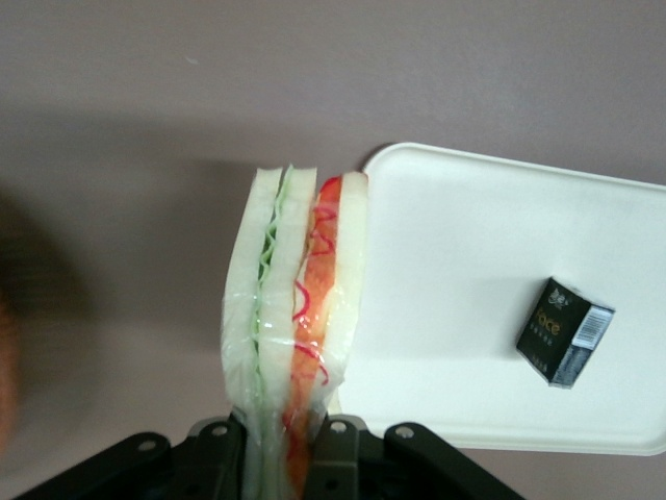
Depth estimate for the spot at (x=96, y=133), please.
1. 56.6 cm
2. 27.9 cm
2
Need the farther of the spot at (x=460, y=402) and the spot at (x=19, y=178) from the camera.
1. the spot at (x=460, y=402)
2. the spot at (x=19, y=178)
1
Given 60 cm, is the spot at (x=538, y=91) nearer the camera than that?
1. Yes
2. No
1
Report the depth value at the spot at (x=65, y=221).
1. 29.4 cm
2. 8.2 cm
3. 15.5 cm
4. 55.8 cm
1
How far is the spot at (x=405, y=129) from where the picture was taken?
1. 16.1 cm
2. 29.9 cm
2
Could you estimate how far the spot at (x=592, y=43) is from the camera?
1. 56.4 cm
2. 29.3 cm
2
